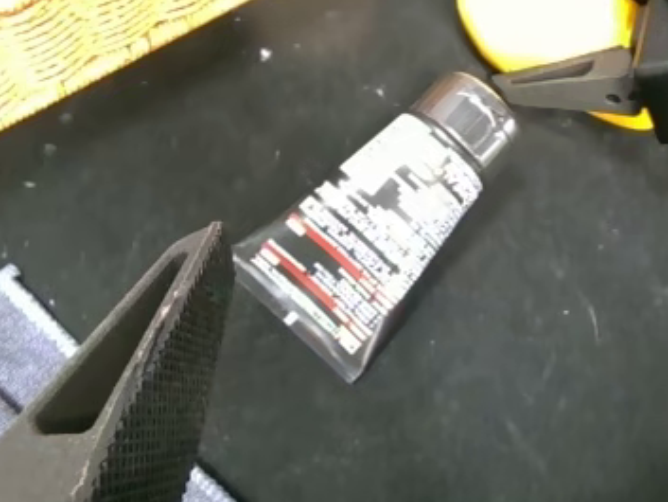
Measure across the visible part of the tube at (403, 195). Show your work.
Real size ≈ 13.2 cm
Edges: (285, 324), (497, 94)
Apparent size = √((497 − 285)² + (324 − 94)²) = 313 px
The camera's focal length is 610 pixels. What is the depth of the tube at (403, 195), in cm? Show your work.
Depth = focal length × real size / apparent size = 610 × 13.2 / 313 = 25.7 cm
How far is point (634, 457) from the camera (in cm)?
27.2
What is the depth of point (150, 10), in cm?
25.9
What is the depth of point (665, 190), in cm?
31.8
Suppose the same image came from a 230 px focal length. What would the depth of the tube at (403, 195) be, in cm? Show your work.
Depth = focal length × real size / apparent size = 230 × 13.2 / 313 = 9.7 cm
